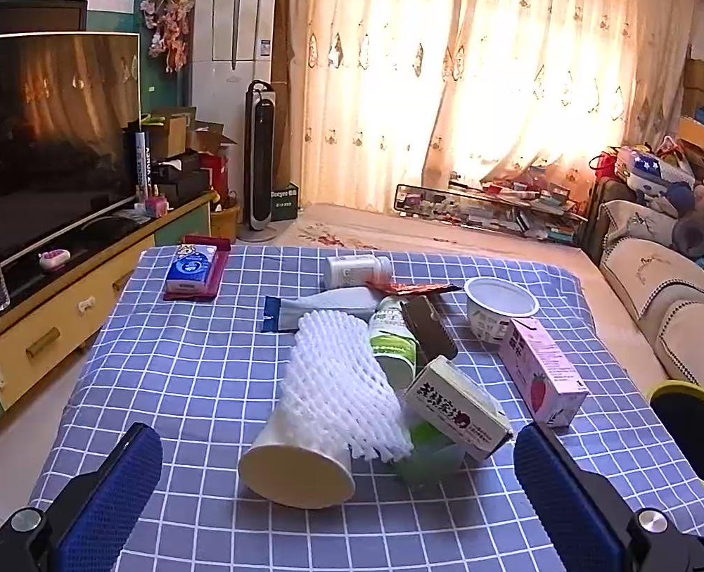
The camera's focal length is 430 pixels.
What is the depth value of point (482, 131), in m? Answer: 2.753 meters from the camera.
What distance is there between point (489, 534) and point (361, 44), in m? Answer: Straight line: 2.975 meters.
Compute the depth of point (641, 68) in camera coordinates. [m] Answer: I'd estimate 2.242 meters.
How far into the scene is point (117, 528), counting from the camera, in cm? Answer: About 7.4 centimeters.
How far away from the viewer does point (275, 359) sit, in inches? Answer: About 17.2 inches from the camera.
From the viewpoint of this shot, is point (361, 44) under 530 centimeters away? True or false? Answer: true
